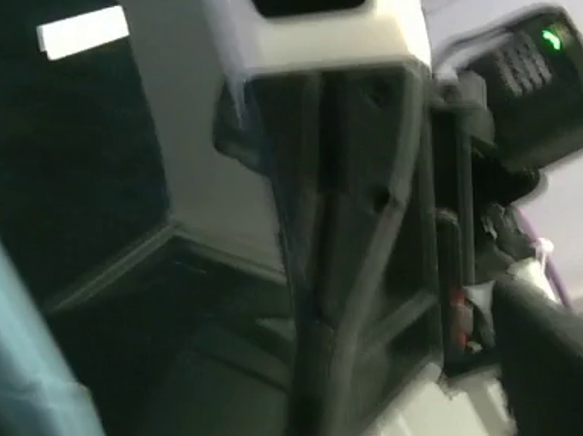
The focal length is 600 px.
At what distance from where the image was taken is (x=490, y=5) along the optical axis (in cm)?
63.0

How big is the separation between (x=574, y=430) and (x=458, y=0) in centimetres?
61.6

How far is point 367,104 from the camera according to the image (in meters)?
0.18

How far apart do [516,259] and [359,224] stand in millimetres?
197

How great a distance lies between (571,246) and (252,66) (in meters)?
0.70

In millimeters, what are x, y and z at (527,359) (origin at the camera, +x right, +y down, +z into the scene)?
(48, 29, 119)

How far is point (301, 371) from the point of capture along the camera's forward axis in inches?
6.16

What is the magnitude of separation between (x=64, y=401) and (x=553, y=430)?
84mm

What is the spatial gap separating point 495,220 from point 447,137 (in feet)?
0.41

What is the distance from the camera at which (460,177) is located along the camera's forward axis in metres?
0.20

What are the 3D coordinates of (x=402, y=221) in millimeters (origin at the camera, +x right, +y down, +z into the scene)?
(35, 1, 188)

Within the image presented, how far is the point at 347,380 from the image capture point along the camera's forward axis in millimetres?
157

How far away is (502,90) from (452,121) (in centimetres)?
7.8

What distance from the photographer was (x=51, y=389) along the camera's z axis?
3.60 inches

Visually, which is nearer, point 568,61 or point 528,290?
point 528,290

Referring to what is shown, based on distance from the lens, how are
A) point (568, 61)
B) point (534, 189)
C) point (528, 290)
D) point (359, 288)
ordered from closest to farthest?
point (528, 290) → point (359, 288) → point (568, 61) → point (534, 189)

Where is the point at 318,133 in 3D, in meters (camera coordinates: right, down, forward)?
(0.008, -0.026, 0.183)

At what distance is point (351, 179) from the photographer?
175mm

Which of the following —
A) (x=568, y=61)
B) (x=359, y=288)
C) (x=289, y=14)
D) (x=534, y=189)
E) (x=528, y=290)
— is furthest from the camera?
(x=534, y=189)

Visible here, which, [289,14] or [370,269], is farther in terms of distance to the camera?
[289,14]

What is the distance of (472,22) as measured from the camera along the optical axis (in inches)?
25.28

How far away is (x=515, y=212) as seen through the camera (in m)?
0.32

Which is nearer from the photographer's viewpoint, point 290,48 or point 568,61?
point 290,48
